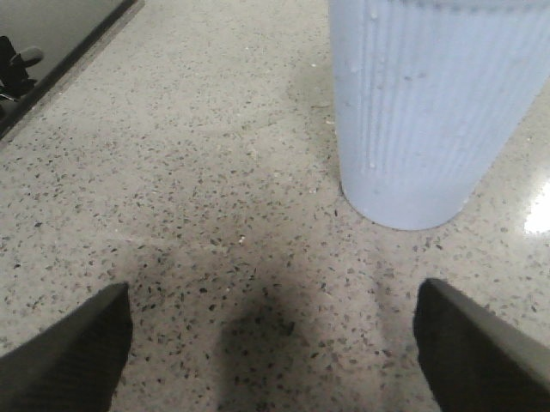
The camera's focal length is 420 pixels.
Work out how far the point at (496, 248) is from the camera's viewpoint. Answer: The range from the camera to the point at (496, 248) is 17.8 cm.
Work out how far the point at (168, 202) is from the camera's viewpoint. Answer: The range from the camera to the point at (168, 202) is 20.3 cm.
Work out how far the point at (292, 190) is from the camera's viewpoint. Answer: The range from the camera to the point at (292, 190) is 20.5 cm.
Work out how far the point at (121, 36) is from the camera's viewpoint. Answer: The range from the camera to the point at (121, 36) is 32.5 cm.
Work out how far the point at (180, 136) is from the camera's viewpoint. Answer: The range from the camera to the point at (180, 136) is 23.7 cm.
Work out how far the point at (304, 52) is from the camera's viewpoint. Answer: The range from the camera to the point at (304, 52) is 29.7 cm.
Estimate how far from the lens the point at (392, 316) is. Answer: The distance from the camera to the point at (392, 316) is 15.9 cm.
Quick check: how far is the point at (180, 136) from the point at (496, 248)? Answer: In the real scene, the point at (180, 136) and the point at (496, 248) are separated by 16.7 cm, point to point.
